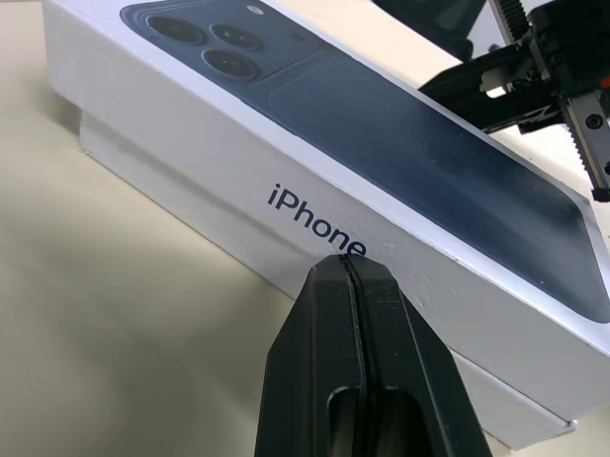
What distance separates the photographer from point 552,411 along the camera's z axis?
0.102 metres

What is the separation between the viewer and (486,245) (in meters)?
0.098

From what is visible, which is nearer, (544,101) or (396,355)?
(396,355)

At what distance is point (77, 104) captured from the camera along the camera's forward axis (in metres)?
0.117

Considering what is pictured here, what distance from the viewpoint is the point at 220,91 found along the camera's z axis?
10.1cm

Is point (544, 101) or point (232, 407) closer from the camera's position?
point (232, 407)

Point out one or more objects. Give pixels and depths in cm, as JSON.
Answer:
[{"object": "white box", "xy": [509, 415], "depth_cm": 10.8}]

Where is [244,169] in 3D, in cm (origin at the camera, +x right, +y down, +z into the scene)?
(-1.6, -1.5, 10.1)

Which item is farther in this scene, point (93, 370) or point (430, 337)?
point (93, 370)

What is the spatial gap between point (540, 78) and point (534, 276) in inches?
4.15

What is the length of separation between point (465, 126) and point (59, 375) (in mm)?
163

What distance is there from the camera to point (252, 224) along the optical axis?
11.3 centimetres

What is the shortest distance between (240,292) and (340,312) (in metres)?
0.058

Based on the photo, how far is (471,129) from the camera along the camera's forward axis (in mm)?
163

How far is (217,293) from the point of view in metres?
0.117

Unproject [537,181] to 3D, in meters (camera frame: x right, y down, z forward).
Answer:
(0.092, -0.019, 0.153)

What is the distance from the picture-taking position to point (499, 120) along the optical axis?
6.70 inches

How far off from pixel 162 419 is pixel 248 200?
0.058m
